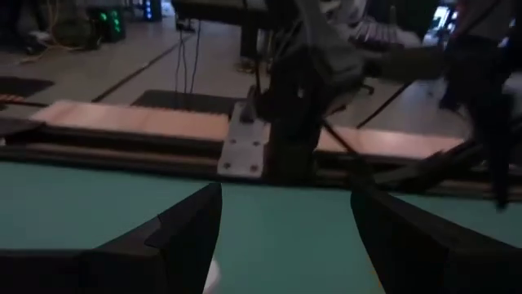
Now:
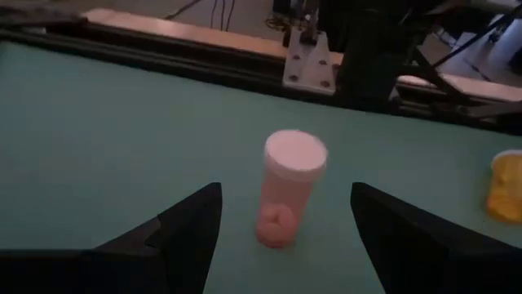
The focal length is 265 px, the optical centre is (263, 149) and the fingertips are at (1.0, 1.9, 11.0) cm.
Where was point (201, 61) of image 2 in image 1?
[149, 154]
